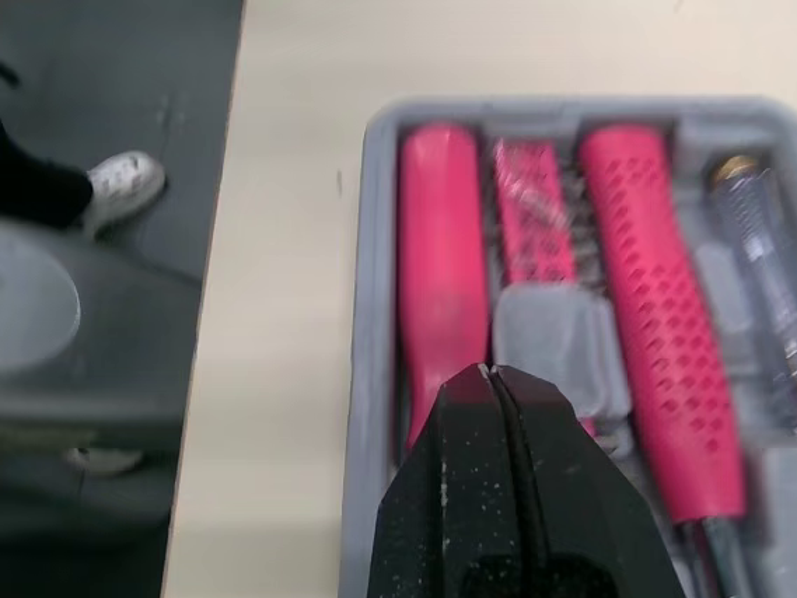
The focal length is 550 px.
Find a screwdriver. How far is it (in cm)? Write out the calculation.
Pixel: (677, 377)
Opposite edges: (633, 410), (727, 390)
Size in pixels = sqrt((727 - 633)**2 + (410 - 390)**2) = 96 px
Physical size ~ 2.0 cm
Distance from the camera = focal length * physical size / size in pixels = 550 * 2.0 / 96 = 11.5 cm
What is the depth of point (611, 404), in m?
0.118
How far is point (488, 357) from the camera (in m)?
0.123
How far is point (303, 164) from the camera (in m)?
0.171
